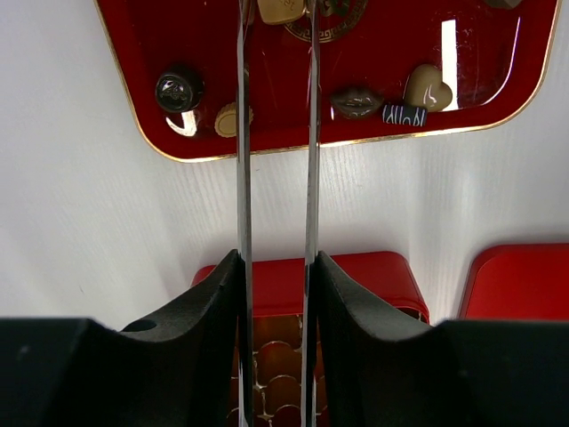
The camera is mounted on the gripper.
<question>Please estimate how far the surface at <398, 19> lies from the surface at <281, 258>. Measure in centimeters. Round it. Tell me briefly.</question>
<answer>Around 19 cm, point to point.</answer>
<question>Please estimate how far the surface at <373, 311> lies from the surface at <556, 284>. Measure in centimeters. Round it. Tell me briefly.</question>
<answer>Around 29 cm, point to point.</answer>
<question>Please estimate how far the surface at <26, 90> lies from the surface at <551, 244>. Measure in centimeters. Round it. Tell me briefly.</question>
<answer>Around 39 cm, point to point.</answer>
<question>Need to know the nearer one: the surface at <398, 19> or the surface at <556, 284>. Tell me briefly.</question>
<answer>Closer: the surface at <398, 19></answer>
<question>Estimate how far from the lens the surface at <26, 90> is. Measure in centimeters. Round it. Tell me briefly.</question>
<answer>23 cm, roughly.</answer>
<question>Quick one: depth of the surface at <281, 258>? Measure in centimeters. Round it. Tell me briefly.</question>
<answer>29 cm.</answer>
